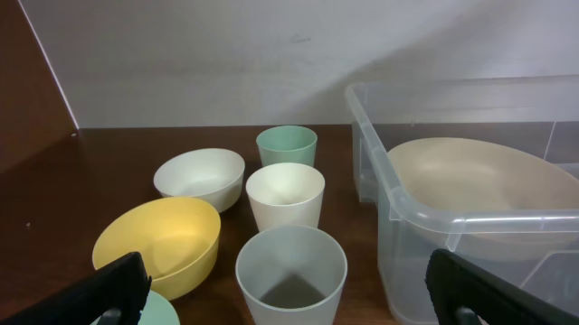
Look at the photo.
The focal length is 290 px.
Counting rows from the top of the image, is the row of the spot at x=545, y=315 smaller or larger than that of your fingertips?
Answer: The row number is larger for the spot at x=545, y=315.
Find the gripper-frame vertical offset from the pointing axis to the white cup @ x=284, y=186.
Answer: The up/down offset of the white cup @ x=284, y=186 from the tool axis, in the gripper's own frame, is 97 millimetres down.
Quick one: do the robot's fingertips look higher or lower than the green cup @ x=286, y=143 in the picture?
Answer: The robot's fingertips are lower in the picture.
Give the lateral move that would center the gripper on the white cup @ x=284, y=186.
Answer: Around 7 millimetres to the left.
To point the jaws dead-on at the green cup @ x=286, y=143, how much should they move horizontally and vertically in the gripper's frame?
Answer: It's 7 millimetres to the left and 83 millimetres down in the gripper's frame.
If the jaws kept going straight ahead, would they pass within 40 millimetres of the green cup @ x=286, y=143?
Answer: no
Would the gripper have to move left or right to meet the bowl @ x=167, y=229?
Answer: Confirmed: left.
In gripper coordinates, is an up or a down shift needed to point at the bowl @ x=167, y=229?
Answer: In the tool frame, pointing straight at the bowl @ x=167, y=229 requires the gripper to move down.
